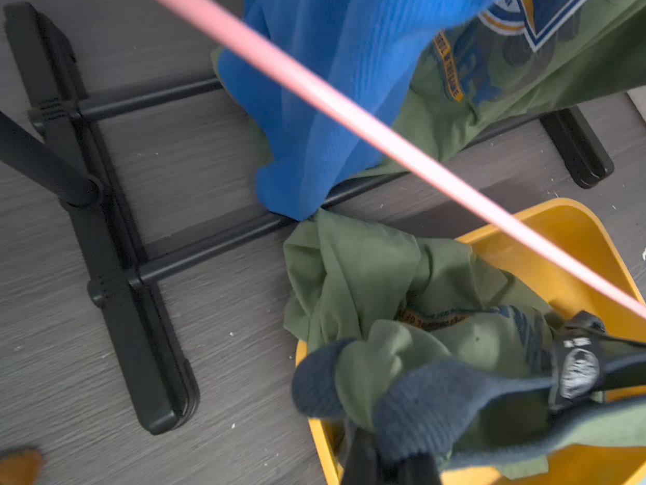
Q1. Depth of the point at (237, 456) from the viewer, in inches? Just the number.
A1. 12.7

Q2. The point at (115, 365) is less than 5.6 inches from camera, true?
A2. nope

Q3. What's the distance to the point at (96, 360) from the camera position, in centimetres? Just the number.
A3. 33.5

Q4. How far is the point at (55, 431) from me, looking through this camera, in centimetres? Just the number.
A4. 32.0

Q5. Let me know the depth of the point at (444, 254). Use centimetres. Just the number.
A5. 29.8

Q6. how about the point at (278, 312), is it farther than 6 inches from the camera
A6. yep

